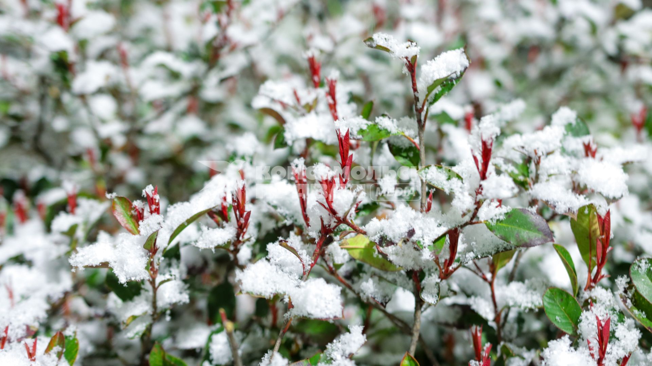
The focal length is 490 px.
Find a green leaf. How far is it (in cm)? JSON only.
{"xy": [586, 233], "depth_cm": 32.2}
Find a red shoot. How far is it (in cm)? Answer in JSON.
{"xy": [602, 247], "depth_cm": 31.9}
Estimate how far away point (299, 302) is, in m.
0.301
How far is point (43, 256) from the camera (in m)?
0.447
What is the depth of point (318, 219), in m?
0.311
